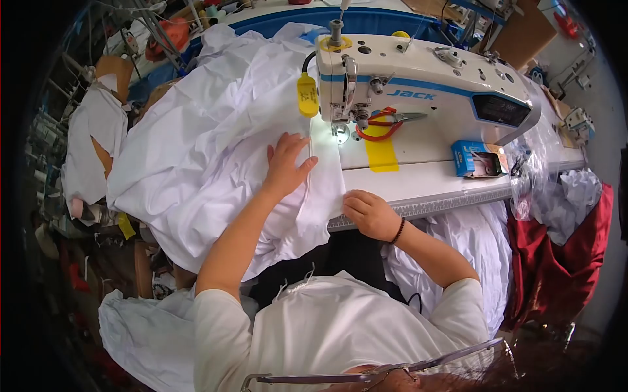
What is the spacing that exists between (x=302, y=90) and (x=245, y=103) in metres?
0.286

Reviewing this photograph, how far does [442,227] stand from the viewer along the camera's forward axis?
559mm

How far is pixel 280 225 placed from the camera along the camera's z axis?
380 mm

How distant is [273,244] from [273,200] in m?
0.123

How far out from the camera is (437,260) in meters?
0.310

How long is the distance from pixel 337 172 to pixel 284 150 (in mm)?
113

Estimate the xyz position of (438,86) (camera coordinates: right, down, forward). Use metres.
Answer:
(0.155, -0.153, 0.224)

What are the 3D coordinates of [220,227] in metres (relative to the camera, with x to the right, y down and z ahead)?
(-0.205, 0.062, 0.339)

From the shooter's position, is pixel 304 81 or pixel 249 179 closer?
pixel 304 81

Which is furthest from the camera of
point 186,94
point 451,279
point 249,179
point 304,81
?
point 186,94

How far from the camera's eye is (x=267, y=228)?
15.08 inches

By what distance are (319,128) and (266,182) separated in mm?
165

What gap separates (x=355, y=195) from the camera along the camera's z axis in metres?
0.361

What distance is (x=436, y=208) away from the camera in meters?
0.399

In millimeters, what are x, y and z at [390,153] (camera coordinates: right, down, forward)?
(133, -88, 415)

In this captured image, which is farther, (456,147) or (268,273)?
(268,273)

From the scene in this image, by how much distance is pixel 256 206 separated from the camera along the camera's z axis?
1.084 ft

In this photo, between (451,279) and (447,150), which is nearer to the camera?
(451,279)

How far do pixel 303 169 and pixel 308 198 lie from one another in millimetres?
59

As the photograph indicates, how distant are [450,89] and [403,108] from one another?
0.211m

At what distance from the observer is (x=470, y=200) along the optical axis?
0.400 metres

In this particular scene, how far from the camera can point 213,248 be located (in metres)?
0.295

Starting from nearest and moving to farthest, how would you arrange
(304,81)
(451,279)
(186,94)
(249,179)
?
(304,81), (451,279), (249,179), (186,94)
